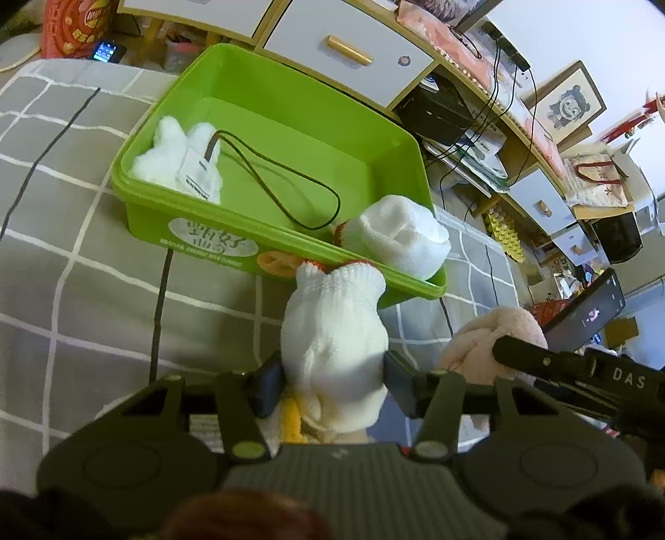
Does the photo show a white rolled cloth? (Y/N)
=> Y.
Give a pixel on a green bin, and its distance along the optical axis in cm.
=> x=266, y=245, 19 cm
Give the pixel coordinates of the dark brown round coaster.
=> I can't answer that: there isn't a dark brown round coaster in the photo.
